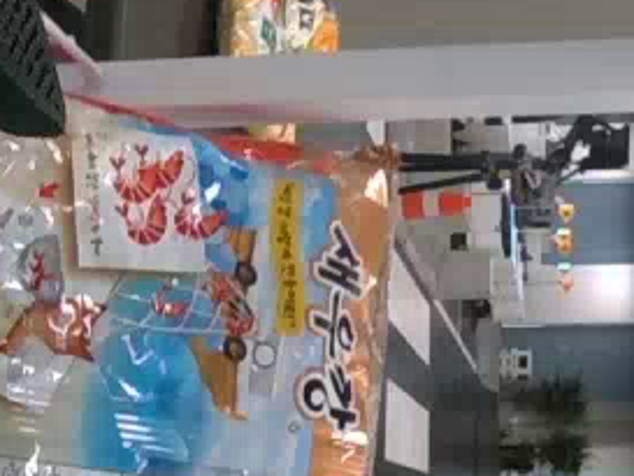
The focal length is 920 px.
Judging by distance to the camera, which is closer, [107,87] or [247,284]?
[247,284]

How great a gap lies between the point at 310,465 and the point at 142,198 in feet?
0.250

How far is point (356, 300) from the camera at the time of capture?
24.7 centimetres

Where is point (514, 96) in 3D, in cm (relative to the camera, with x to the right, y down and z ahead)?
(5.4, -3.8, 24.9)

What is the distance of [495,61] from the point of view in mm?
252

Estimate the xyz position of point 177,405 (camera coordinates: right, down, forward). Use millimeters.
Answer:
(-32, 39, 215)

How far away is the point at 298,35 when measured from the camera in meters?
1.360

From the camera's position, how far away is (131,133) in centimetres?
23.2

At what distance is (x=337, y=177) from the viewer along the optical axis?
0.256 meters

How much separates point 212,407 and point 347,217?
6.6cm

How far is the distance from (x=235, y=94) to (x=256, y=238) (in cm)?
5.1

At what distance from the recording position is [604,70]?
0.243 meters

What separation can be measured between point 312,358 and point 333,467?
0.093ft

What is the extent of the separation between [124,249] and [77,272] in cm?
1.2

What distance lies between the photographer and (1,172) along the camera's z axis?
0.697 ft

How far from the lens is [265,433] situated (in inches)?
8.74

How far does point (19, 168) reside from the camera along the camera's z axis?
8.45 inches

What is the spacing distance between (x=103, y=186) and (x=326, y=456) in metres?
0.084

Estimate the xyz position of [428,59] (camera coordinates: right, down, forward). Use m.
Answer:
(0.031, -0.049, 0.257)
